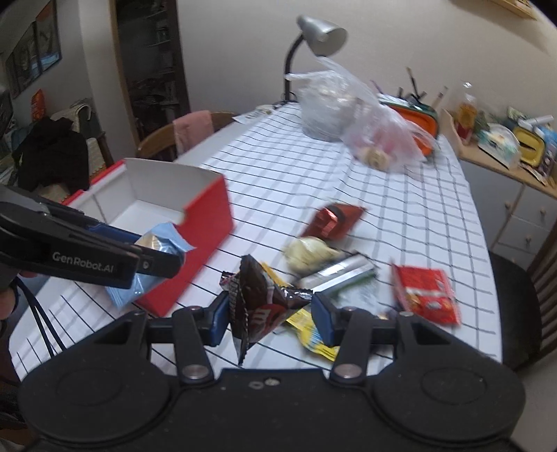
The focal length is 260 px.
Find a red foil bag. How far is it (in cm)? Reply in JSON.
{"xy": [331, 223], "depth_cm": 36.5}
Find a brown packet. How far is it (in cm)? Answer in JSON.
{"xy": [260, 305], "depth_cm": 12.6}
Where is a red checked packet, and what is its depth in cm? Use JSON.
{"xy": [424, 292], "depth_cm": 29.3}
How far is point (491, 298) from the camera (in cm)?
29.8
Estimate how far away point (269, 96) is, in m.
1.068
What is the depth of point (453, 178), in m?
0.555
